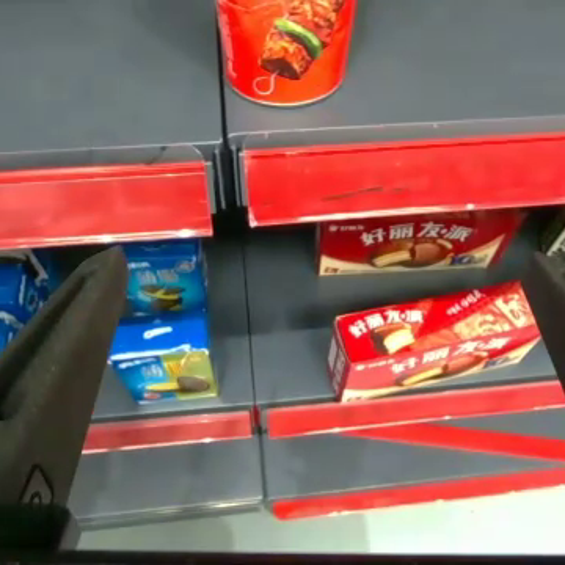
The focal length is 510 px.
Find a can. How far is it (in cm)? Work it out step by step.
Location: (286, 36)
Opposite edges: (225, 53), (347, 53)
Apparent size = 347 - 225 = 122 px
Real size ≈ 6.1 cm
Distance = focal length · real size / apparent size = 510 · 6.1 / 122 = 25.5 cm
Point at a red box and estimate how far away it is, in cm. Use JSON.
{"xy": [405, 346], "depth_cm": 54.2}
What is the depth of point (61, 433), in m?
0.089
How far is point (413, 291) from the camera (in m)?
0.711
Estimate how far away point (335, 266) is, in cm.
70.4
